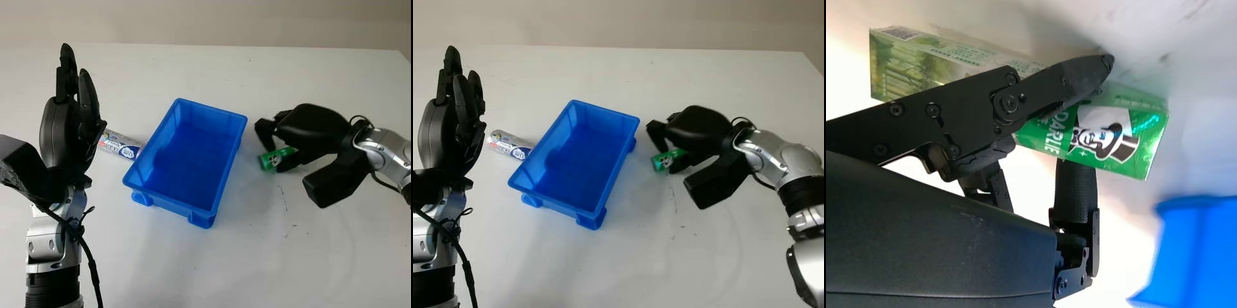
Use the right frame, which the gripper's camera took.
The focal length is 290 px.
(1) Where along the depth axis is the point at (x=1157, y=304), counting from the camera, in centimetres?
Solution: 15.8 cm
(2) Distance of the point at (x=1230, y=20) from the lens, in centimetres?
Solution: 10.2 cm
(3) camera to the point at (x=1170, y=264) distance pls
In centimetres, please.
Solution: 16.8 cm
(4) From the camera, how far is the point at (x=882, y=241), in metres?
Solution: 0.056 m
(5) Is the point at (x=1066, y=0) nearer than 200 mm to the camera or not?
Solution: yes
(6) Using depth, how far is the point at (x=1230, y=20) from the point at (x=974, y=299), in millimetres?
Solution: 123 mm
